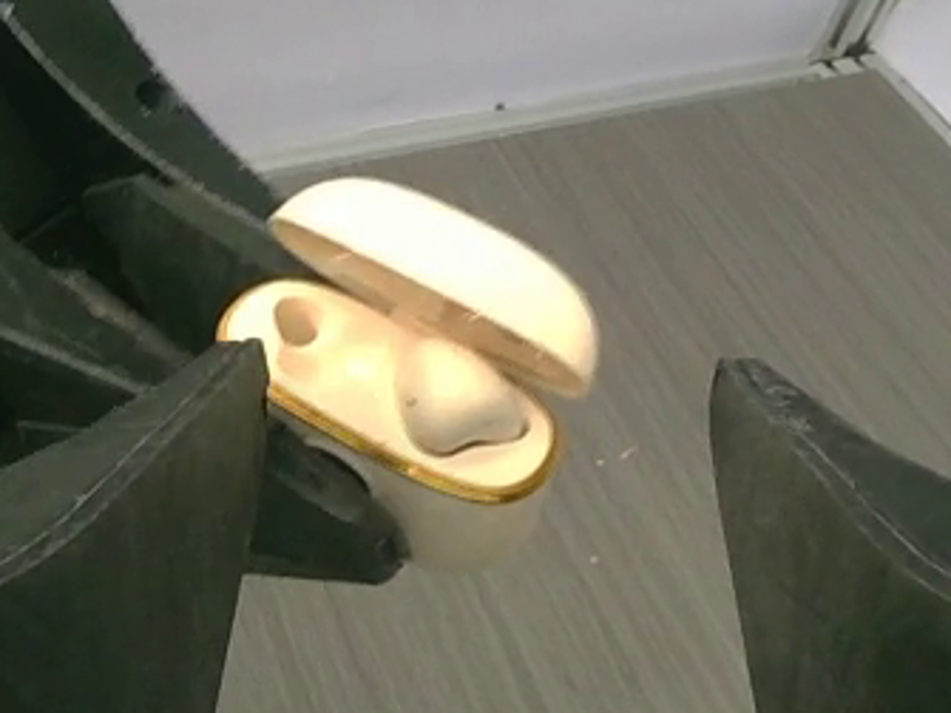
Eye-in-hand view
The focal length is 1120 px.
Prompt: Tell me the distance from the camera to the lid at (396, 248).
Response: roughly 152mm

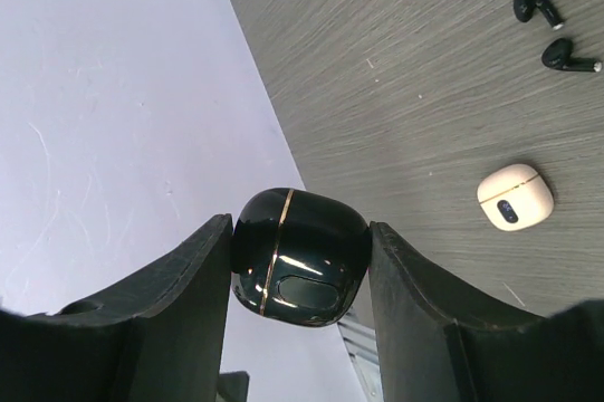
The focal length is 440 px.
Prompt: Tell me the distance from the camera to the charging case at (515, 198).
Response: roughly 303mm

